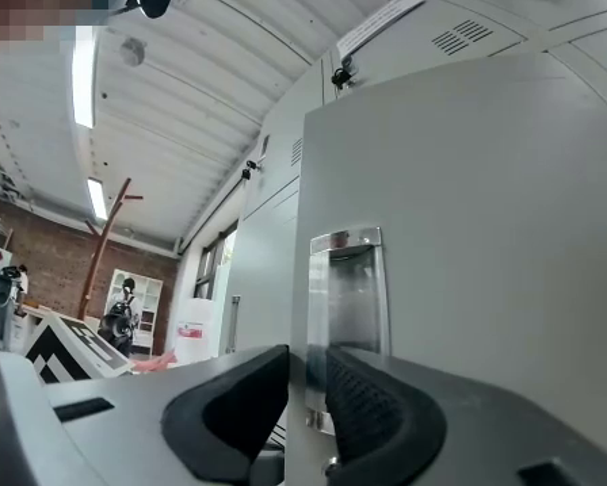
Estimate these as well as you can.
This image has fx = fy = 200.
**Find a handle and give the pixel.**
(346, 286)

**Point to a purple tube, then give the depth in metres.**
This photo doesn't show any purple tube.

